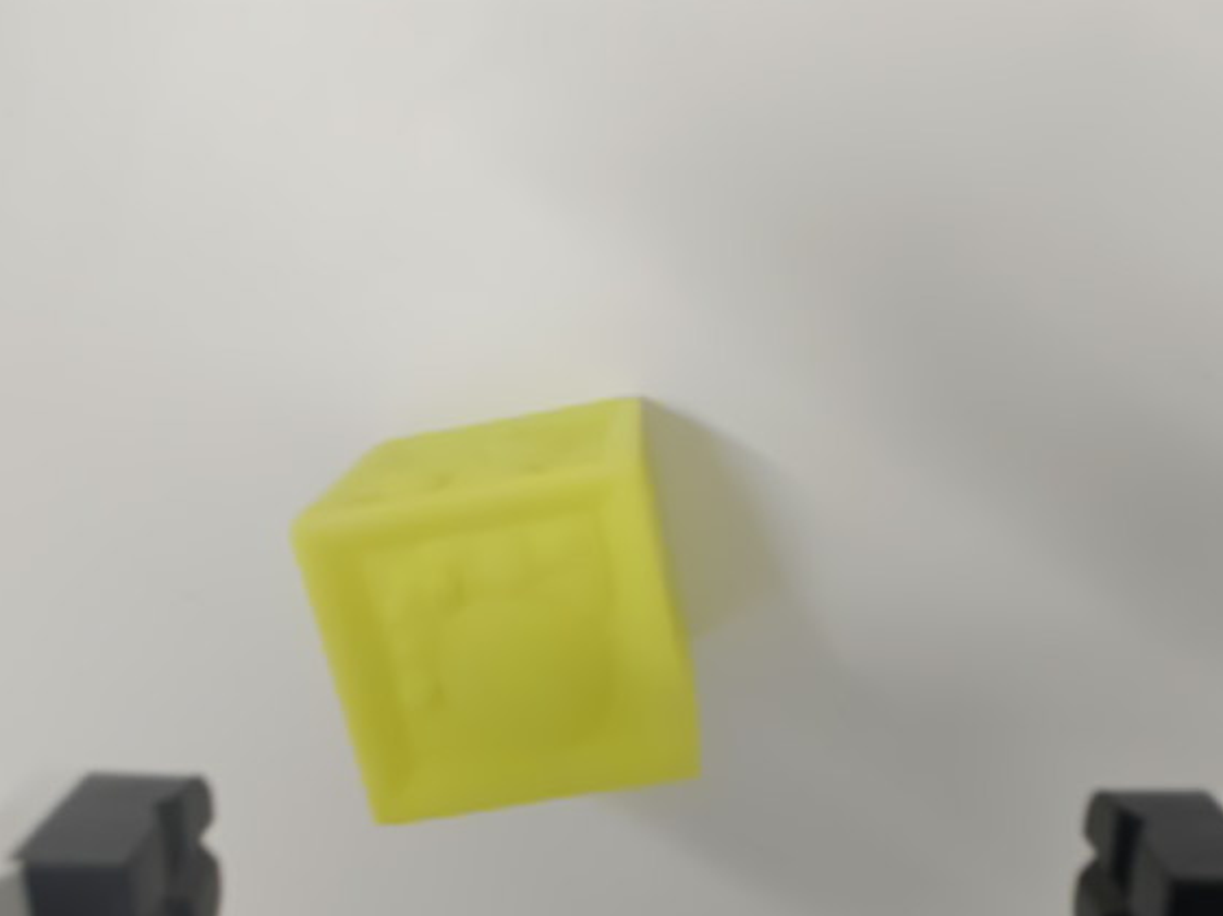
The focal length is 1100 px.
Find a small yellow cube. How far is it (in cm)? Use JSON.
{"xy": [482, 563], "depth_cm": 16.8}
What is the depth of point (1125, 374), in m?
0.209
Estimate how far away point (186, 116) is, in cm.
19.5
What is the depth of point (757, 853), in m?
0.237
